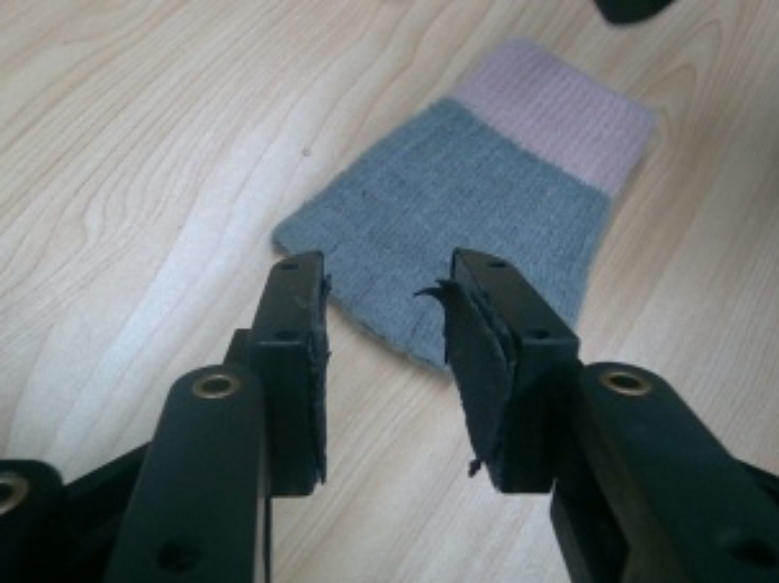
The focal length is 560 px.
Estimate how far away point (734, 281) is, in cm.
23.3
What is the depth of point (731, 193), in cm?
25.0
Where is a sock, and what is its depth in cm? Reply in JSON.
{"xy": [492, 178], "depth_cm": 23.6}
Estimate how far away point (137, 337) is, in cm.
20.2
